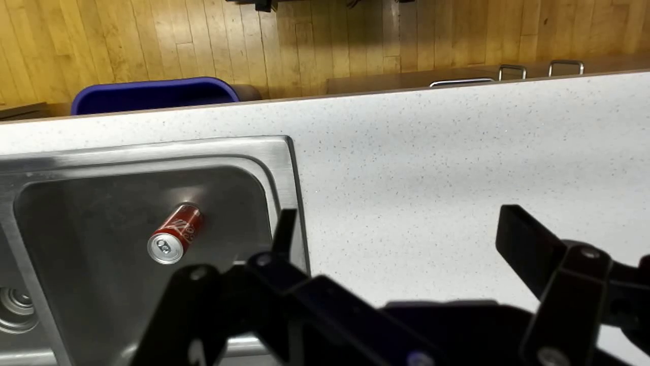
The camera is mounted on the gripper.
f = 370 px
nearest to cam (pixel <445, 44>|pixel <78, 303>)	pixel <78, 303>
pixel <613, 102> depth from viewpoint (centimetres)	47
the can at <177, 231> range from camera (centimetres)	57
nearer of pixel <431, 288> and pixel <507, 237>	pixel <507, 237>
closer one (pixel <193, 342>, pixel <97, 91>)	pixel <193, 342>
